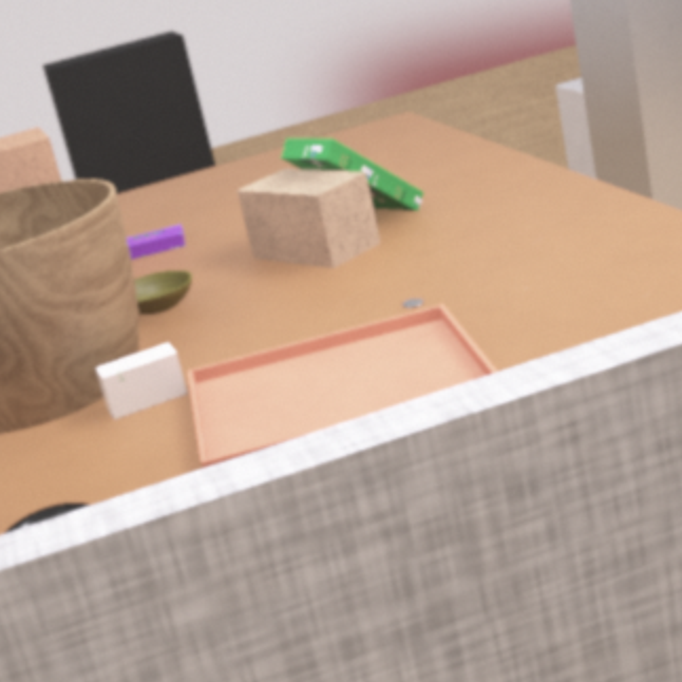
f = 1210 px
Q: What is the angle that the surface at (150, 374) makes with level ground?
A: 89°
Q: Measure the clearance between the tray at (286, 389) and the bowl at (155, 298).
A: 18.6 cm
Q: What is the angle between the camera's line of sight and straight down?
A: 68°
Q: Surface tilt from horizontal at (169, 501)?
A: 1°
